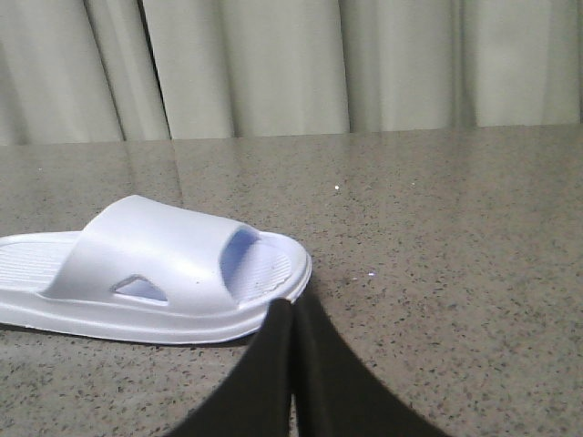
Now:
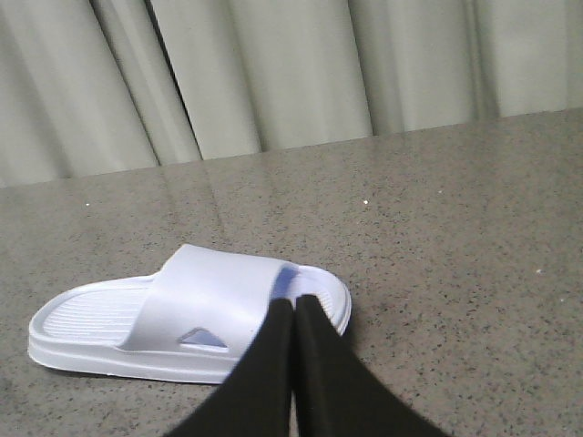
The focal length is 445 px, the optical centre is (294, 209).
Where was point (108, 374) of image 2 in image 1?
[27, 326]
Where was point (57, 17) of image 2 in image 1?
out of view
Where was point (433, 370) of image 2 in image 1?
[393, 342]
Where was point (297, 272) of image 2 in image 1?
[257, 238]
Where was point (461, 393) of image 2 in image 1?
[422, 366]
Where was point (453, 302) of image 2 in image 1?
[419, 281]
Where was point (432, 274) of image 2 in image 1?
[399, 254]
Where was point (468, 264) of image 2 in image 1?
[438, 248]
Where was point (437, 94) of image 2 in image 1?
[418, 97]
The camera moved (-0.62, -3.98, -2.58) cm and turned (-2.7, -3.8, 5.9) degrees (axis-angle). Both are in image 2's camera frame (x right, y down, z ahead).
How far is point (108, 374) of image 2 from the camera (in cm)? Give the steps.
In image 1: (27, 326)
Lens distortion: small
Without the rotation = (27, 326) rotated by (2.7, 3.8, -5.9) degrees = (80, 324)
Parallax in y = 324 - 374 = -50 px
Pixels from centre = 324 - 209 = 115 px
Depth = (focal length * move down - pixels from centre * move ahead) / parallax = (445 * (-3.98) - 115 * (-2.58)) / (-50) = (-1771.1 - (-296.7)) / (-50) = -1474.4 / (-50) = 29.5 cm
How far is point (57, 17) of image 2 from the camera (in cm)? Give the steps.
In image 1: out of view, so can't triangulate
Estimated depth: about 62.9 cm
